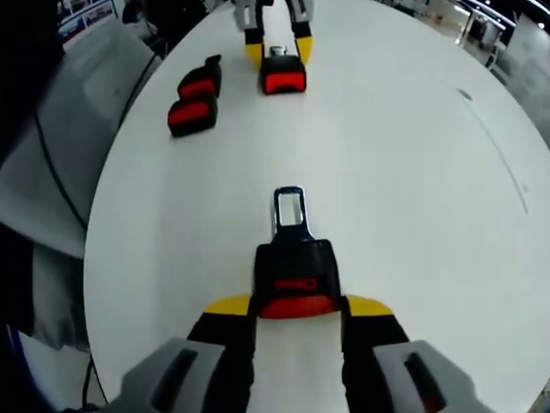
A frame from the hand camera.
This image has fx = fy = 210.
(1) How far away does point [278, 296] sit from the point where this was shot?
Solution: around 4.0 inches
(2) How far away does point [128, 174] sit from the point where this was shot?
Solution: around 7.3 inches
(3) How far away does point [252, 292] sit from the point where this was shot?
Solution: around 5.2 inches
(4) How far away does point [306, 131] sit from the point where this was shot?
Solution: around 7.3 inches
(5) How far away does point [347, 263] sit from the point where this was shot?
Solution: around 5.2 inches
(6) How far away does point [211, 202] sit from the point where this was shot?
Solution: around 6.4 inches
